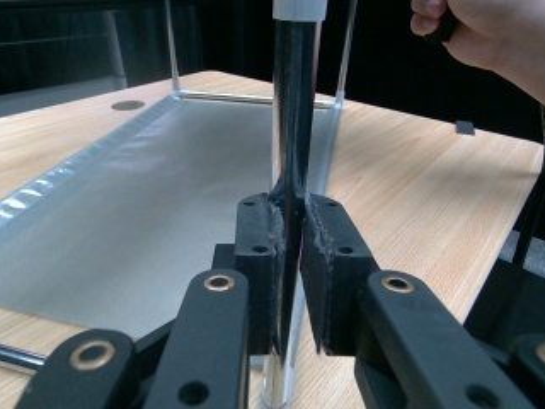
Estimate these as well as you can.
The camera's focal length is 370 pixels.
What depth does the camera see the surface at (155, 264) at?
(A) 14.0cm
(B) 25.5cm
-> B
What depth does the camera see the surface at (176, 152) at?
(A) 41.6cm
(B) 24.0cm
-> A
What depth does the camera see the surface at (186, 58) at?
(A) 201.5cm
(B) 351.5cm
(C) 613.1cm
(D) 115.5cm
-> A
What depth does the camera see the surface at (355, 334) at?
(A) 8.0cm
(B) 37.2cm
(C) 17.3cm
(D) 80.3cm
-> A
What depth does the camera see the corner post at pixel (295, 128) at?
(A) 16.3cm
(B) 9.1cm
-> B
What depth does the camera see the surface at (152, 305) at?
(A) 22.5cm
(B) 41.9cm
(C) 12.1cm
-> A
